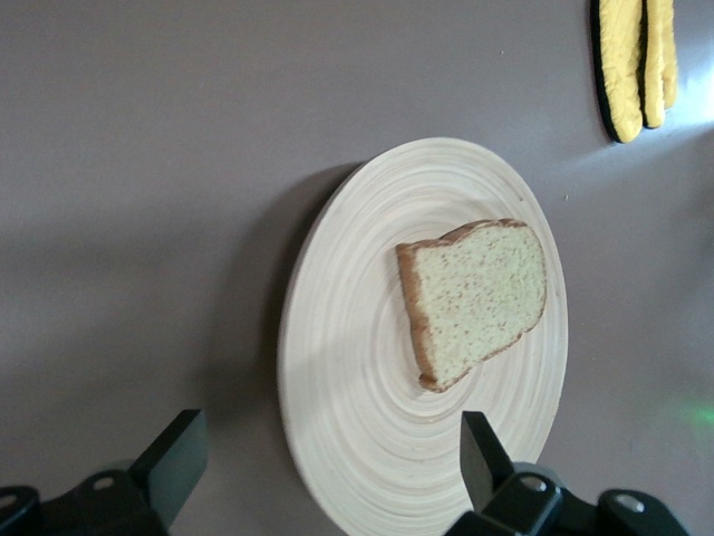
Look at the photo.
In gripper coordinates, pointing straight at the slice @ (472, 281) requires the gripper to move up.
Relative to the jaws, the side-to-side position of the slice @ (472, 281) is 99 millimetres right.
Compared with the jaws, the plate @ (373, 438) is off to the right.
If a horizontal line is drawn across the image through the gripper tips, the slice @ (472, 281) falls above it.
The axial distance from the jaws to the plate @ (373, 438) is 133 millimetres.
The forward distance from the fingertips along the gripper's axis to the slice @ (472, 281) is 183 millimetres.
